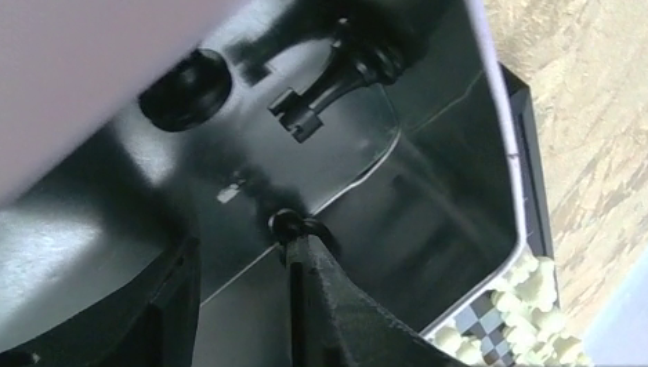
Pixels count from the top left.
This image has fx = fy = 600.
**Distance of the spot at pixel (82, 180) from the lens, in inches? Reply in plain English.**
Close to 4.7in.

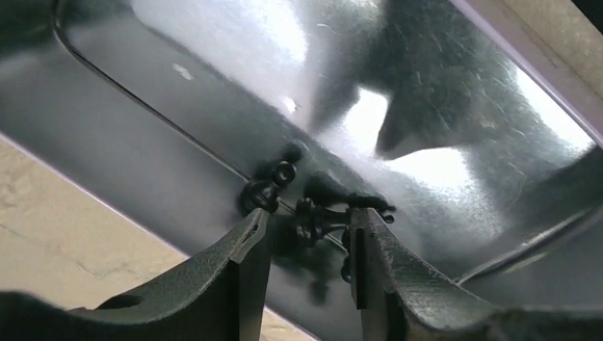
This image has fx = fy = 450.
**Distance of the spot at pixel (383, 151) from the lens, in inches? Reply in plain English.**
Close to 6.4in.

